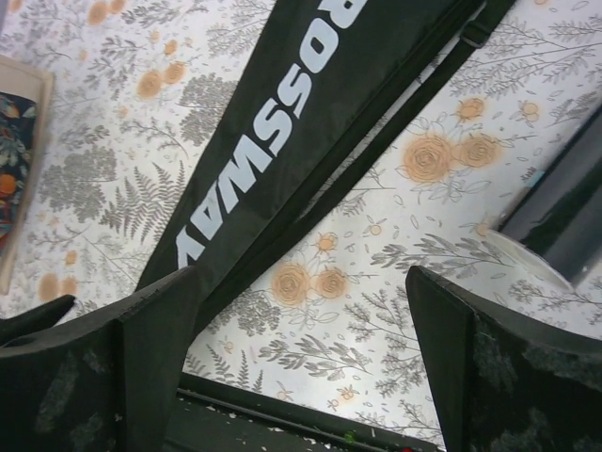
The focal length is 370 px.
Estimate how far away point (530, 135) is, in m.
0.30
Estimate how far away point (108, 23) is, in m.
0.53
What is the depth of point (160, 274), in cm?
38.6
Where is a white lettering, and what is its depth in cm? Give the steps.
Location: (321, 33)
Opposite edges: (307, 67), (328, 25)
Size in the image = √((328 − 307)² + (67 − 25)²) = 47 px
Physical size ≈ 4.4 cm
Distance from the camera = focal length × physical size / size in the image = 370 × 4.4 / 47 = 34.6 cm
